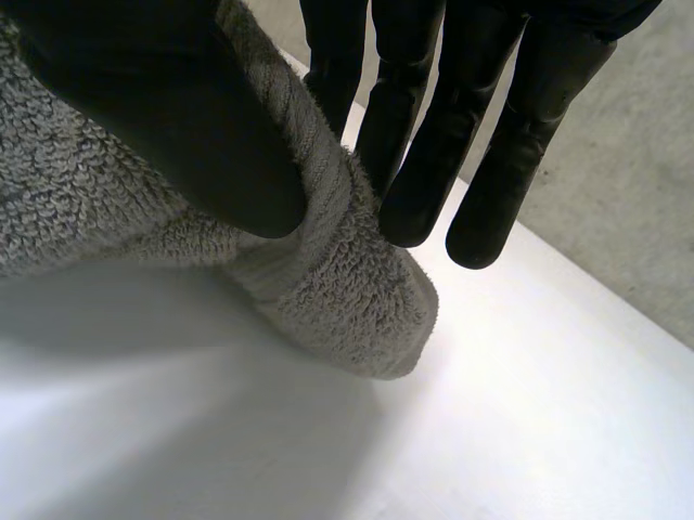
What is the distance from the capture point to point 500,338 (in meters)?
0.303

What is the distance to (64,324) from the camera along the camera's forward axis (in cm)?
15.0

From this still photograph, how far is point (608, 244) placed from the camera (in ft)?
1.927

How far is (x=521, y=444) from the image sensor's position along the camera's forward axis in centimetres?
22.0

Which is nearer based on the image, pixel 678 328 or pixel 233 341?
pixel 233 341

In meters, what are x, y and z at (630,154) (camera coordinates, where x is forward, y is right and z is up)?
(0.554, 0.376, 0.134)

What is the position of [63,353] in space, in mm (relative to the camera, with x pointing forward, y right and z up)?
(142, -94, -33)

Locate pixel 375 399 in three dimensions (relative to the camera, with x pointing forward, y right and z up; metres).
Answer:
(0.194, 0.015, -0.065)

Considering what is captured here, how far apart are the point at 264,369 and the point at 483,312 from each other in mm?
208

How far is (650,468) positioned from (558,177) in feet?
1.429

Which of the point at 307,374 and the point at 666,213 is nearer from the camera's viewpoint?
the point at 307,374

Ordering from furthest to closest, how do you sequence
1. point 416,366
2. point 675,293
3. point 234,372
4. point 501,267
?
point 675,293
point 501,267
point 416,366
point 234,372

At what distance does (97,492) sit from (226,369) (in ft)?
0.189

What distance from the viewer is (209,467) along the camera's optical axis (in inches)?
5.35

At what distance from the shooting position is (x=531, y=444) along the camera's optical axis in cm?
22.4

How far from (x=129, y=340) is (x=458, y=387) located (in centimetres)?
16.6

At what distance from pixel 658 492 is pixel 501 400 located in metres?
0.110

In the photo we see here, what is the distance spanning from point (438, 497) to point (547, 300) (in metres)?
0.306

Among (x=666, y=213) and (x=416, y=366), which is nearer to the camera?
(x=416, y=366)

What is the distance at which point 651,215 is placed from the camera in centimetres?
55.4

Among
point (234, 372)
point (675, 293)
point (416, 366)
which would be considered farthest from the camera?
point (675, 293)

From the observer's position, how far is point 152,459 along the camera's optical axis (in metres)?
0.130

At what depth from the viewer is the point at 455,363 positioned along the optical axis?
0.250m
